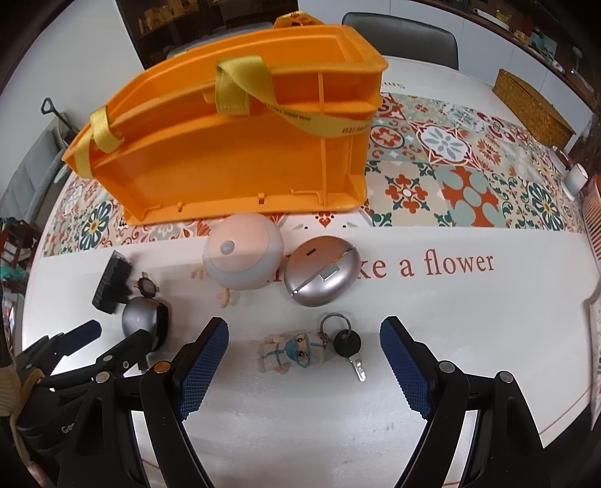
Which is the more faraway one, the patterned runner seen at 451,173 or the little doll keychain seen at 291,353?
the patterned runner
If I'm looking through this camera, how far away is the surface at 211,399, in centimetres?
16.1 centimetres
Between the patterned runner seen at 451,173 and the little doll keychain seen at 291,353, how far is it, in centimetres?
27.3 centimetres
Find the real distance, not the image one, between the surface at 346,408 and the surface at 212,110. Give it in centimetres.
23.5 centimetres
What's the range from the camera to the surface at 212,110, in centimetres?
11.8 centimetres
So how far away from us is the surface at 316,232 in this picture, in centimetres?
21.6 centimetres
